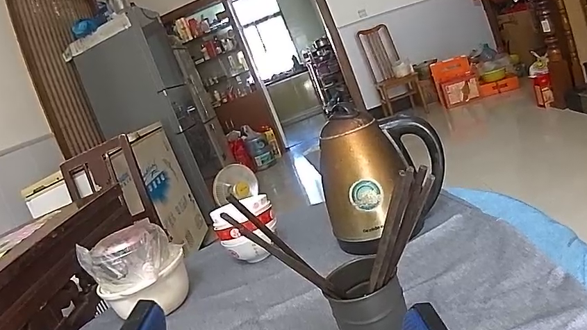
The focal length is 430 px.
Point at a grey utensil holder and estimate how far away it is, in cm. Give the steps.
Location: (369, 321)
Opposite edges: (338, 327), (404, 300)
Size in pixels = sqrt((404 - 338)^2 + (327 - 300)^2) = 71 px
Actual size: about 7.2 cm
Distance = focal length * actual size / size in pixels = 430 * 7.2 / 71 = 43.6 cm
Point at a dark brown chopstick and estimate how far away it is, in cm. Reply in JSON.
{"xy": [280, 255], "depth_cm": 40.7}
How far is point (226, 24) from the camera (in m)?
4.68
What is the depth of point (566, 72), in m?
2.60
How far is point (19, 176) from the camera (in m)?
2.09
